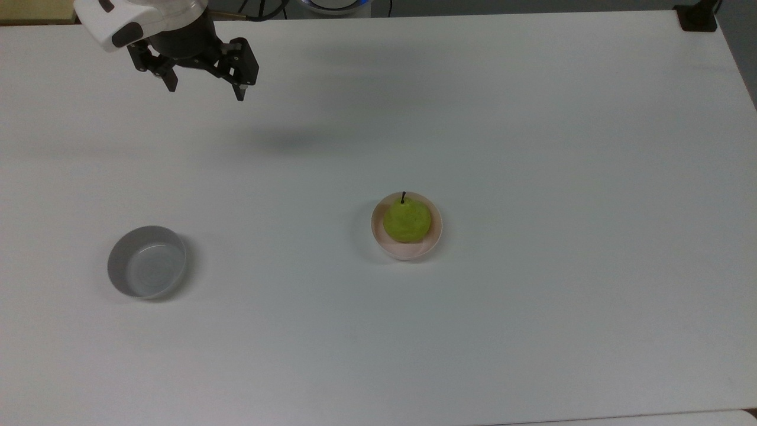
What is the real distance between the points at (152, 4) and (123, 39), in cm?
4.8
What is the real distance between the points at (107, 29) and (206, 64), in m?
0.136
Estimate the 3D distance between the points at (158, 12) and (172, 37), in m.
0.049
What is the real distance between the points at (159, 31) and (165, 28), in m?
0.021
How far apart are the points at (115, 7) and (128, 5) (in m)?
0.015
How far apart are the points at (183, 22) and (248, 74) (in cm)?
11.9
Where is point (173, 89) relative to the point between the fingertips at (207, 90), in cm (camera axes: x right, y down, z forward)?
-4.4, 0.1, -0.7
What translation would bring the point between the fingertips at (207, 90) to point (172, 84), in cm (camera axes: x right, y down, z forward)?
-4.4, -0.4, -1.2
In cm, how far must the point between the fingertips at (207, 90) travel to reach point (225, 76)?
6.9
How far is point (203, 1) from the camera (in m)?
0.554
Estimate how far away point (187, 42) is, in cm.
58.2
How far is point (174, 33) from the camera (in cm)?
56.3
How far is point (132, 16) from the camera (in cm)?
51.4
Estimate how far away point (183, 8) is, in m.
0.533
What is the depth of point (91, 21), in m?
0.518
